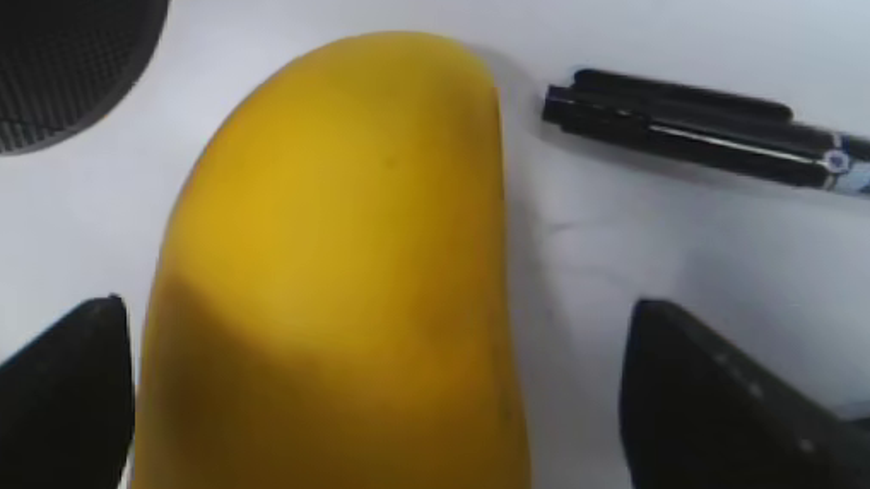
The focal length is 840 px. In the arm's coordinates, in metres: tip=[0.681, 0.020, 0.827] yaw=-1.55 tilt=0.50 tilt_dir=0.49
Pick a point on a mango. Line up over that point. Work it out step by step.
Mango: pixel (337, 322)
Spot straight below the gripper: (372, 384)
Gap right in the image ≈ 0.000 m
Gap up in the image ≈ 0.012 m
Image right, in the arm's axes = (cos(yaw), sin(yaw)) = (cos(-1.55), sin(-1.55)) = (0.021, -1.000)
Image up, in the arm's axes = (-sin(yaw), cos(yaw)) = (1.000, 0.021)
Move = gap right · image right + gap up · image up = 0.000 · (0.021, -1.000) + 0.012 · (1.000, 0.021) = (0.012, 0.000) m
New position = tip + move = (0.681, 0.020) + (0.012, 0.000) = (0.693, 0.020) m
Length of the move = √(0.012² + 0.000²) = 0.012 m
Lined up already (within 0.02 m)? 0.012 < 0.02, so yes
